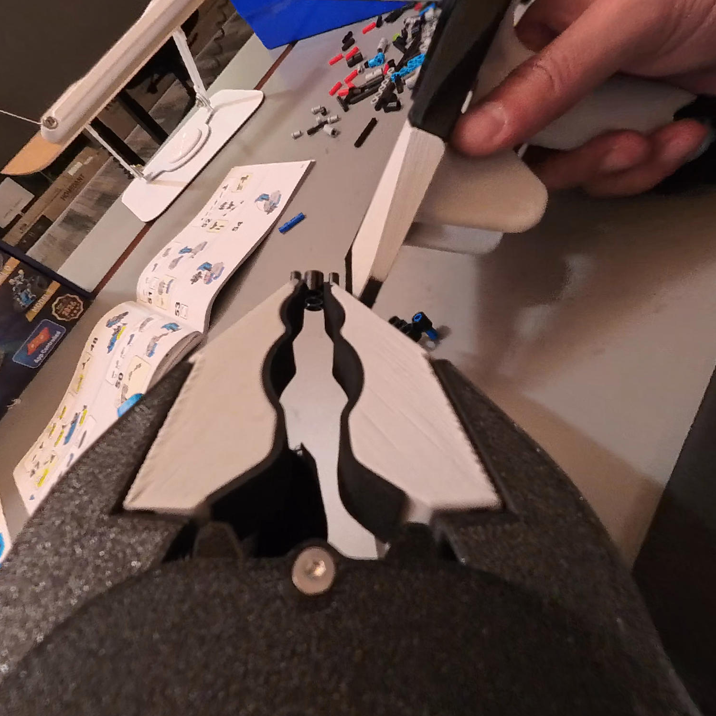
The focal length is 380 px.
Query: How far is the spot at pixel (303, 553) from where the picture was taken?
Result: 59 mm
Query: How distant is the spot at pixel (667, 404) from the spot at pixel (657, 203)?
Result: 96 mm
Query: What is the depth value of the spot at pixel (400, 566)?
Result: 56 mm
